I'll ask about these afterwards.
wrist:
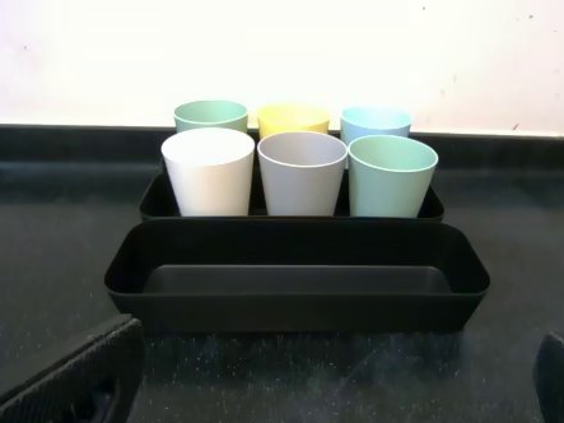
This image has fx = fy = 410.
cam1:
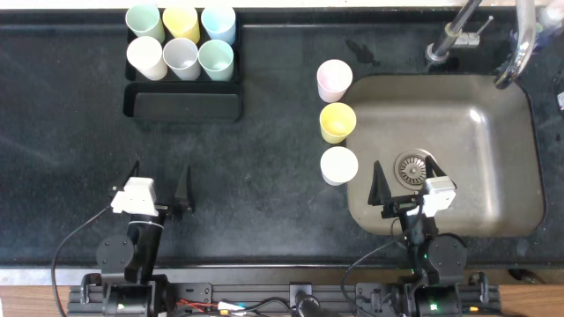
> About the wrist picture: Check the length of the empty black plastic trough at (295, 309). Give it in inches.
10.2 inches
